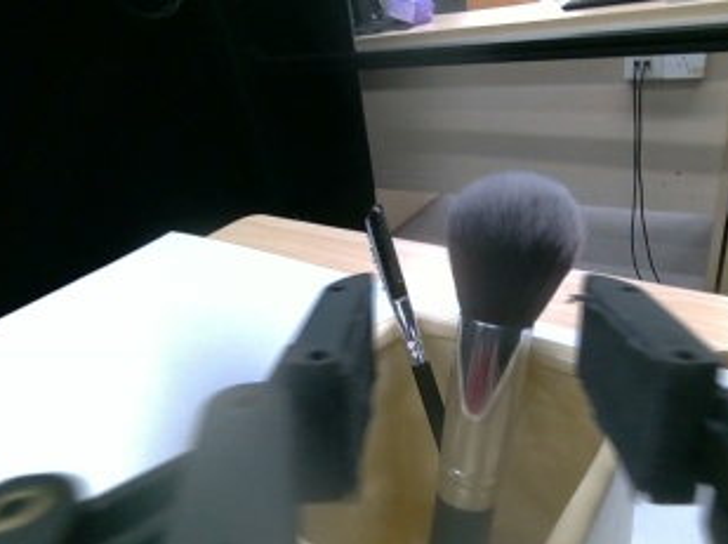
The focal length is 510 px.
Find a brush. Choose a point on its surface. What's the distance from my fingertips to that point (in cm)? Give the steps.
Where the fingertips would meet: at (473, 311), depth ≈ 11.2 cm
Brush: at (514, 220), depth ≈ 11.8 cm
Ahead = object depth - fingertip depth = 11.8 - 11.2 = 0.6 cm
Right of the fingertips ≈ 1.0 cm
Down from the fingertips ≈ -2.1 cm
Total distance = √(ahead² + right² + down²) = √(0.6² + 1.0² + (-2.1)²) = 2.4 cm
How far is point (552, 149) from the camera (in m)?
1.38
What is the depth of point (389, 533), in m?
0.19
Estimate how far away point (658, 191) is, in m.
1.30
